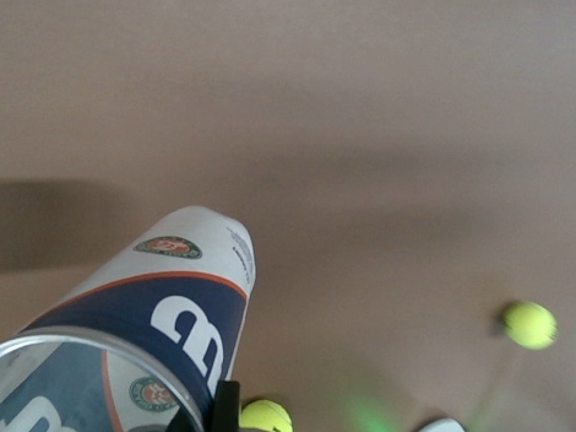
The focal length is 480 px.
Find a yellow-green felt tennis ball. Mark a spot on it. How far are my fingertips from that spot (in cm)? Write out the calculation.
Where the fingertips would meet: at (211, 426), depth ≈ 16.4 cm
Yellow-green felt tennis ball: at (530, 324), depth ≈ 69.4 cm
Forward = object depth - fingertip depth = 69.4 - 16.4 = 53.0 cm
Right of the fingertips ≈ 43.5 cm
Down from the fingertips ≈ 5.2 cm
Straight-line distance = √(forward² + right² + down²) = √(53.0² + 43.5² + 5.2²) = 68.8 cm
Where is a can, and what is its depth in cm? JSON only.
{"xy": [135, 349], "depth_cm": 12.8}
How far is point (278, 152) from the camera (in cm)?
46.0
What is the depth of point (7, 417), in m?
0.15
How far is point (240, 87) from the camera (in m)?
0.42
